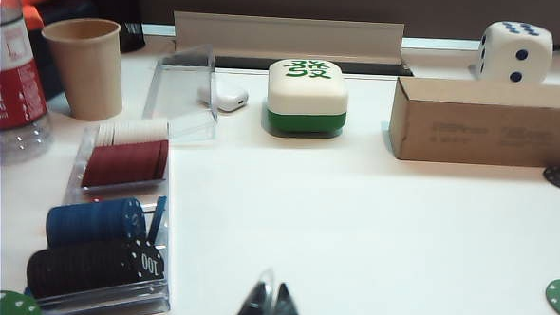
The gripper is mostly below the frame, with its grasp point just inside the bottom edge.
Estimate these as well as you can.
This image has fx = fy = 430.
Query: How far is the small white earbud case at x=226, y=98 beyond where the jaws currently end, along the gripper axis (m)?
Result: Approximately 0.393 m
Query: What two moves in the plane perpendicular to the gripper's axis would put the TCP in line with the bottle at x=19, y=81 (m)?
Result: 0.244 m to the left, 0.065 m down
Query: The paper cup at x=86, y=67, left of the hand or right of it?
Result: Left
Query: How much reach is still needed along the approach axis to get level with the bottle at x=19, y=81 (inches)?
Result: Approximately 10.9 in
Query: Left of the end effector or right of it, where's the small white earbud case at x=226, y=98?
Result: Left
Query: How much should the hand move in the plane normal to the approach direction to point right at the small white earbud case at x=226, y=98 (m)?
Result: 0.095 m to the left, 0.134 m down
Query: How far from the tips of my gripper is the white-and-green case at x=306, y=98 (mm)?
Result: Approximately 354 mm
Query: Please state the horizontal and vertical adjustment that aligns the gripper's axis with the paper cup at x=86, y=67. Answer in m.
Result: 0.224 m to the left, 0.081 m down
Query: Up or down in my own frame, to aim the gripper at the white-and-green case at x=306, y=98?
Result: Down
